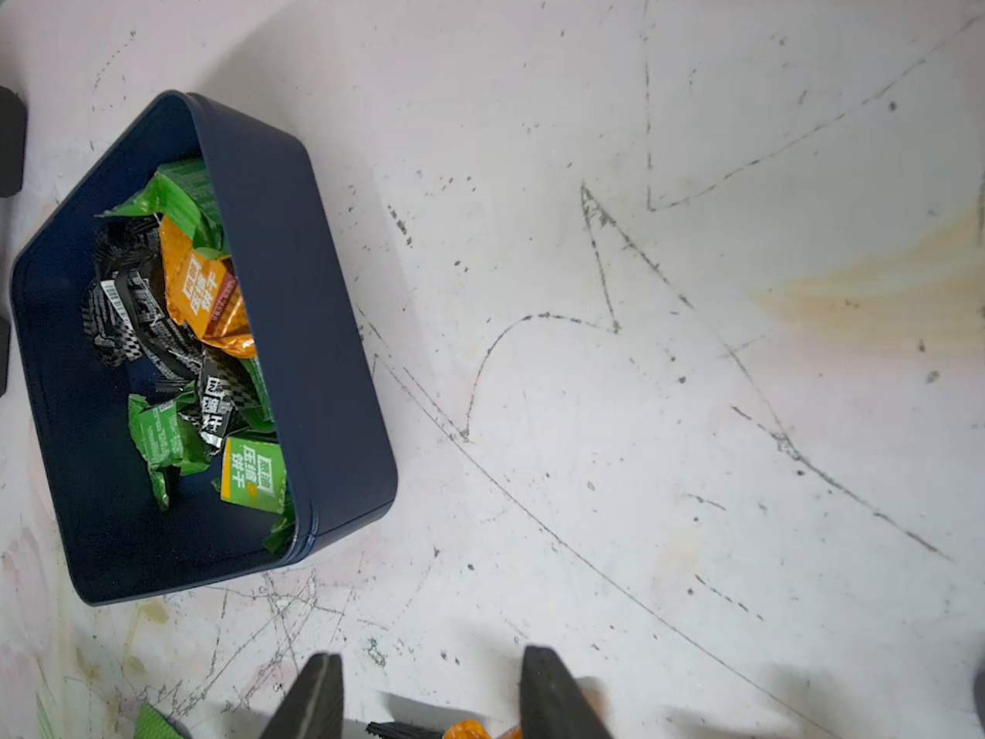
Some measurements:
<question>How far forward, along the gripper's axis, is the green packet @ 178,192 from the tips of the jaws, in inches? Return JSON.</question>
<answer>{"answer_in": 6.5}</answer>
<question>Please find the distance between the navy storage box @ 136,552 and the gripper's fingertips. In inches, please. Return JSON.</question>
<answer>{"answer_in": 10.8}</answer>
<question>Is the green packet @ 178,192 on the left or right of the gripper as seen in the photo? Return JSON.</question>
<answer>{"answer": "left"}</answer>
